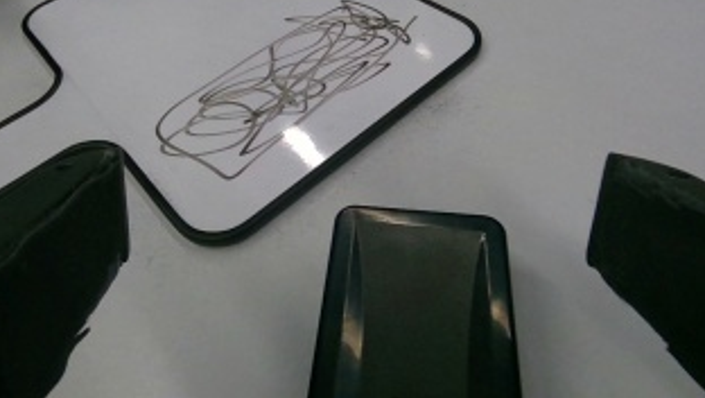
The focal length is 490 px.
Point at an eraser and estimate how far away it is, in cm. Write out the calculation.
Position in the image: (416, 304)
Edge pixels: (324, 303), (511, 303)
Apparent size = 511 - 324 = 187 px
Physical size ≈ 4.8 cm
Distance from the camera = focal length × physical size / apparent size = 490 × 4.8 / 187 = 12.6 cm
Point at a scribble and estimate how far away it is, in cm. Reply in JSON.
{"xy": [285, 89], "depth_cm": 21.5}
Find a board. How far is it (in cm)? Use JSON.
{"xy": [202, 50], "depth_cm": 24.1}
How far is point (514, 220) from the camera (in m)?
0.17
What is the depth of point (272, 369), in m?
0.14
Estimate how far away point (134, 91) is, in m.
0.23
